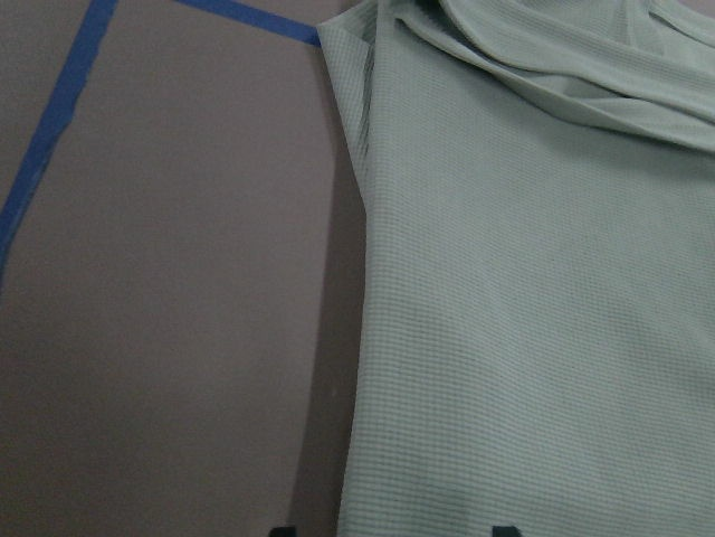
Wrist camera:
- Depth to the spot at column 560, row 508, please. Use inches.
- That's 7.6 inches.
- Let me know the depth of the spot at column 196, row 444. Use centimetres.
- 17.1 centimetres.
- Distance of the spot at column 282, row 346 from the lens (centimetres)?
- That's 18.8 centimetres.
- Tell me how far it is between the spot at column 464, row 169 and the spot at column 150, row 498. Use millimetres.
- Looks like 175 millimetres.
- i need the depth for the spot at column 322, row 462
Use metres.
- That's 0.180 metres.
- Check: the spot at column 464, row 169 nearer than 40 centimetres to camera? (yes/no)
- Yes.
